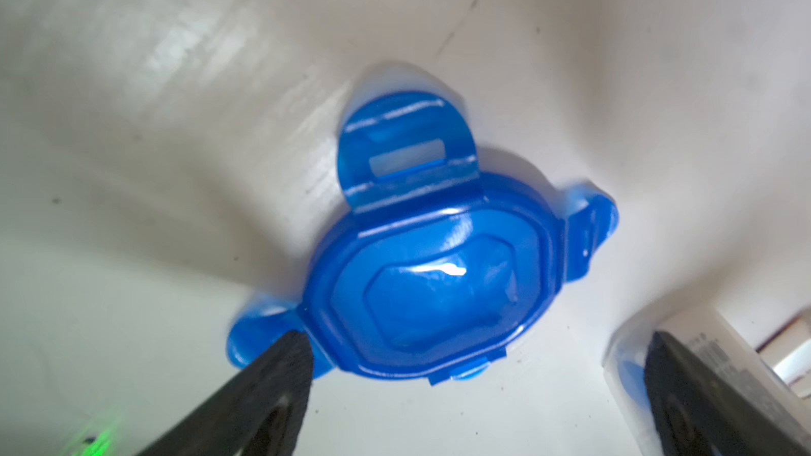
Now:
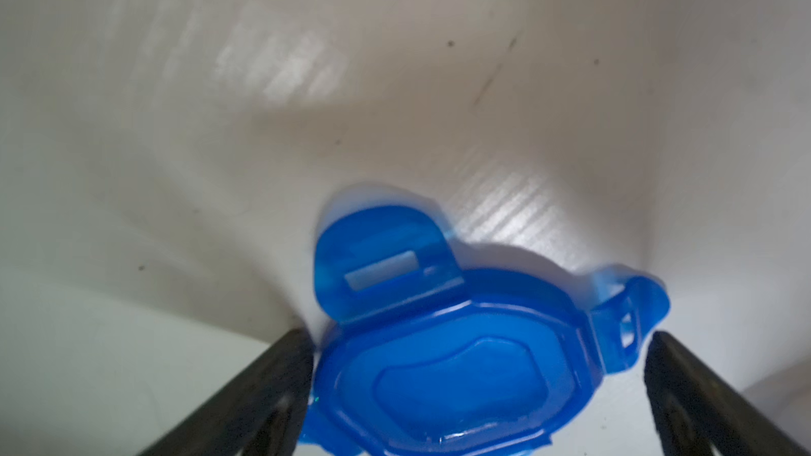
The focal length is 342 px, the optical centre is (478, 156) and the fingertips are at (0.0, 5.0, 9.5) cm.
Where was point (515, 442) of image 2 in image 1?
[476, 354]
